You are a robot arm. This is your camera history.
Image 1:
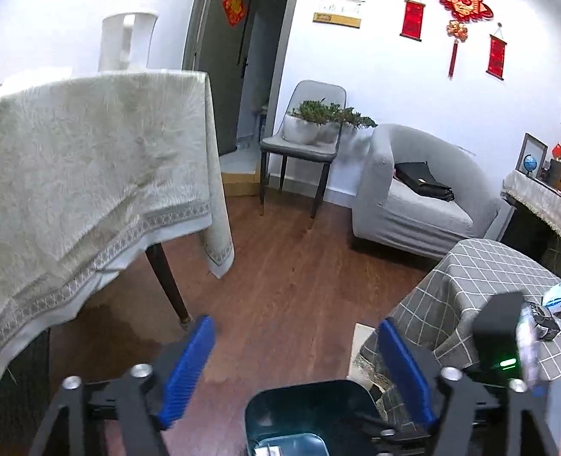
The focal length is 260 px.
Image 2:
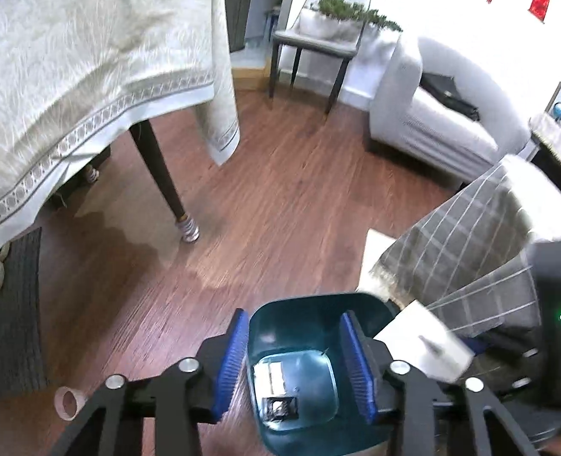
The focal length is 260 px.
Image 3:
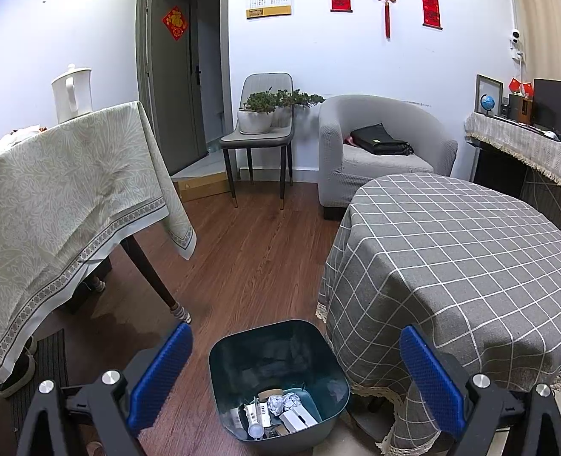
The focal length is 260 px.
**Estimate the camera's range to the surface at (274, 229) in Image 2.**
Close to 79 centimeters.

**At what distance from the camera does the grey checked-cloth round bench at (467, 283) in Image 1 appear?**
Looks like 29 centimeters.

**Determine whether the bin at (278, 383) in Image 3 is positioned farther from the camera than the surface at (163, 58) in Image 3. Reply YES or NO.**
NO

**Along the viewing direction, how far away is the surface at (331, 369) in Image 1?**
71 centimeters from the camera.

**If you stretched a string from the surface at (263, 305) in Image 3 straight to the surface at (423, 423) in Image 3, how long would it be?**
It comes to 75 centimeters.

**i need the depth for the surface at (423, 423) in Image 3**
Around 21 centimeters.

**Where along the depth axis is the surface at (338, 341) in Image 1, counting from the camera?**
Looks like 81 centimeters.

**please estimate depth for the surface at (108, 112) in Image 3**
The camera is 40 centimeters from the surface at (108, 112) in Image 3.

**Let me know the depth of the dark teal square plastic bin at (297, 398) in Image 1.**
Close to 41 centimeters.

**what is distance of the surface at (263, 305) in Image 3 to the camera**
Around 92 centimeters.

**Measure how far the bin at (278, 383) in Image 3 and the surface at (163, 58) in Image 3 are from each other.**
About 267 centimeters apart.

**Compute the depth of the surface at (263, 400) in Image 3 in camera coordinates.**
About 58 centimeters.

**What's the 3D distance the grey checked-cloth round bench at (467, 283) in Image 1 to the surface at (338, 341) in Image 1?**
It comes to 60 centimeters.

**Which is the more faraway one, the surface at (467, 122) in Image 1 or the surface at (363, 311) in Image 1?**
Farther: the surface at (467, 122) in Image 1

